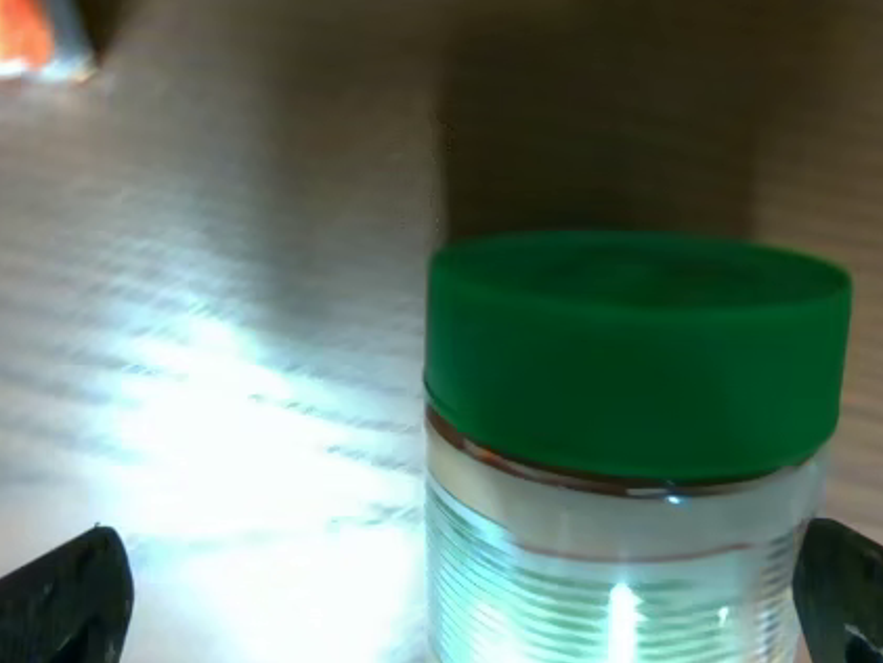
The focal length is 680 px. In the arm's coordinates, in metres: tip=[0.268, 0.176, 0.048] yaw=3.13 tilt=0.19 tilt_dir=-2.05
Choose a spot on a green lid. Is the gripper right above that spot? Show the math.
Green lid: pixel (636, 349)
Spot straight below the gripper: (428, 422)
Gap right in the image ≈ 0.026 m
Gap up in the image ≈ 0.032 m
Image right, in the arm's axes = (cos(yaw), sin(yaw)) = (cos(3.13), sin(3.13)) = (-1.000, 0.012)
Image up, in the arm's axes = (-sin(yaw), cos(yaw)) = (-0.012, -1.000)
Move = gap right × image right + gap up × image up = 0.026 × (-1.000, 0.012) + 0.032 × (-0.012, -1.000) = (-0.026, -0.032) m
Goal = tip + move = (0.268, 0.176) + (-0.026, -0.032) = (0.242, 0.144) m
Length of the move = √((-0.026)² + (-0.032)²) = 0.041 m
Lined up (within 0.02 m)? 0.041 ≥ 0.02, so no
